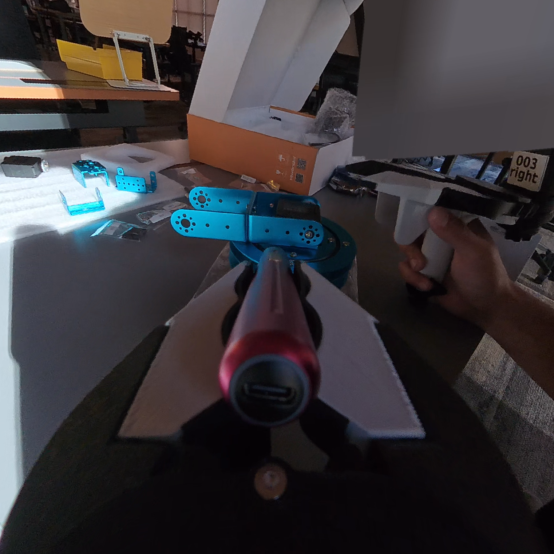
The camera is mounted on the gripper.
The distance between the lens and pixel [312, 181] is 21 in.
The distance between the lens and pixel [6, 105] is 41 in.
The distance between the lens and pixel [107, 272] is 12 in.
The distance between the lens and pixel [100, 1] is 40 in.
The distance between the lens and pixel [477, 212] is 10 in.
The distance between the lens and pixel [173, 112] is 151 in.
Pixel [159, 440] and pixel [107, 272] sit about 12 in from each other.
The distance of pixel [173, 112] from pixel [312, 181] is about 159 in.
